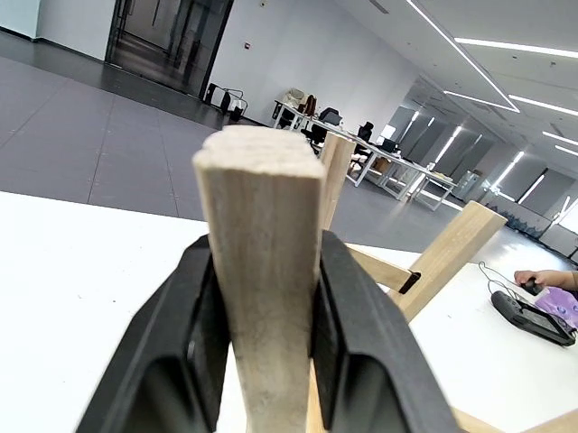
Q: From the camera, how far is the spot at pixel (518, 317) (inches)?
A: 26.2 inches
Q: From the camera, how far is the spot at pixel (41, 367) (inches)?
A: 7.9 inches
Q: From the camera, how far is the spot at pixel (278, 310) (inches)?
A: 2.7 inches
